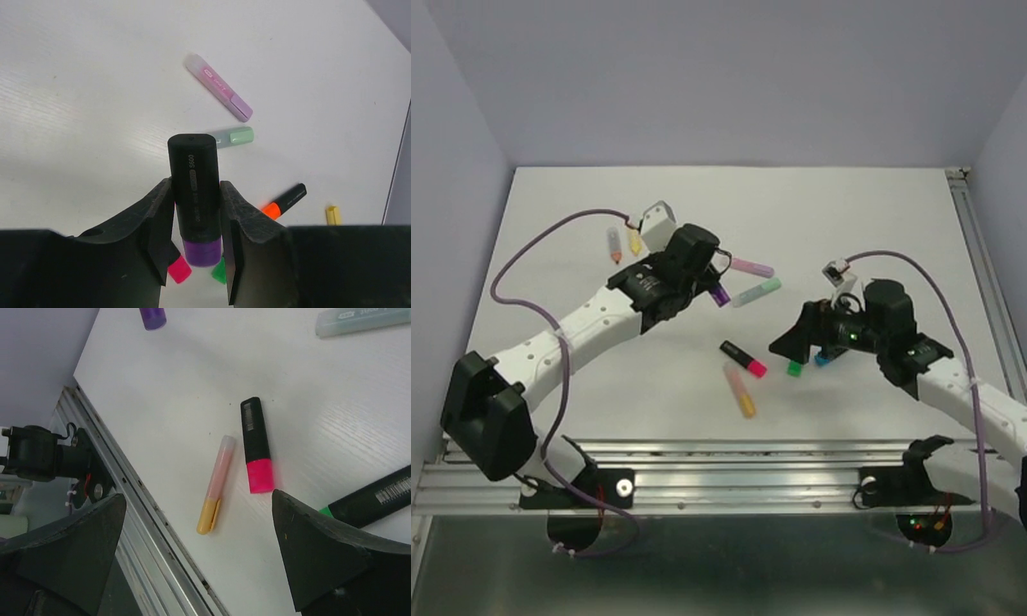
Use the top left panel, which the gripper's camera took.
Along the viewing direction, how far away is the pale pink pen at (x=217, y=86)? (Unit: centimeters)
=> around 33.6 centimeters
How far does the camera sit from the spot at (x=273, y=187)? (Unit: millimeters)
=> around 414 millimeters
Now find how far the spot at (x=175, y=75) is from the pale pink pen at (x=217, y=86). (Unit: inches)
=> around 2.3 inches
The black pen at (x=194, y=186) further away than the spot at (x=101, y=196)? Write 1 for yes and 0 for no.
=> 0
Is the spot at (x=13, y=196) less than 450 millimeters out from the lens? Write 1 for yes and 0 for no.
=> 1
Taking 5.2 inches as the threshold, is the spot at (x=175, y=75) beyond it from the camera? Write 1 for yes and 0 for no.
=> 1
